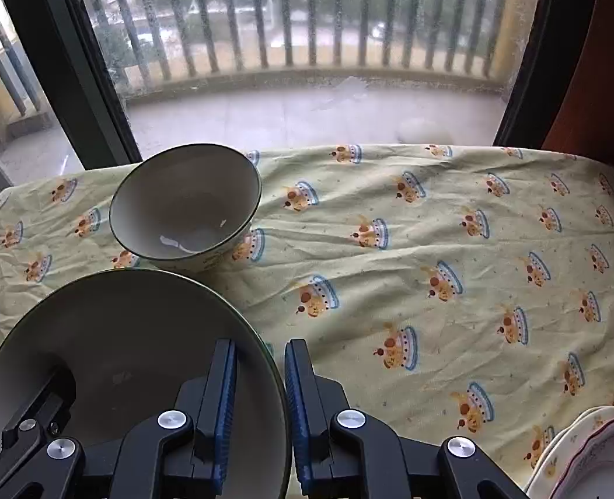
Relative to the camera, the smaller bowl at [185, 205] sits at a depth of 31.0 centimeters.
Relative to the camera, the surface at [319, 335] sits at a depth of 27.3 centimeters.
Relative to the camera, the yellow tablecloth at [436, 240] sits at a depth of 33.3 centimeters.
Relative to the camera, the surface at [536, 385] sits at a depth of 24.9 centimeters.
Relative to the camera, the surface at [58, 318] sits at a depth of 11.9 centimeters.
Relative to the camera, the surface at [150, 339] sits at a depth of 13.0 centimeters.
